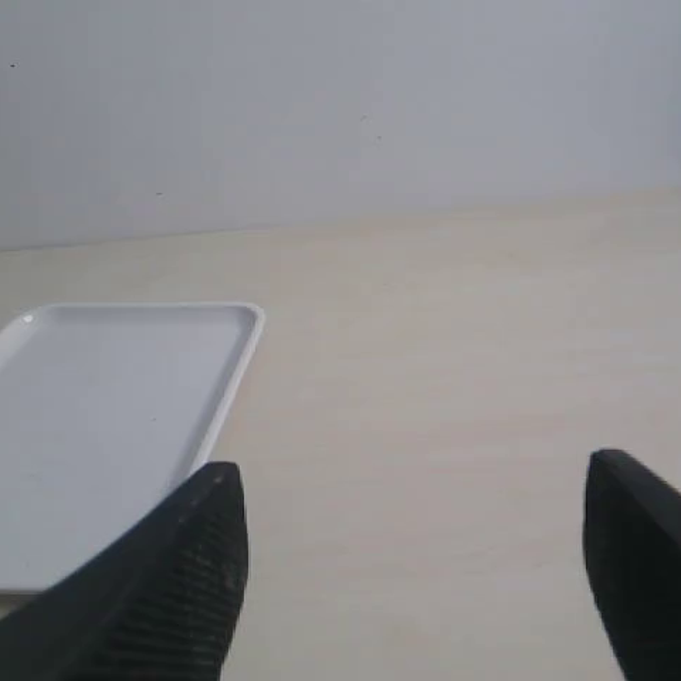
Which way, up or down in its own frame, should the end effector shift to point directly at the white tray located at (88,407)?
down
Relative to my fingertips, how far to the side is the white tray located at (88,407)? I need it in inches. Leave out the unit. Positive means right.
-7.8
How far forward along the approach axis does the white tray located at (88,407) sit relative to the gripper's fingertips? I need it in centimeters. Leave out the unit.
29.7
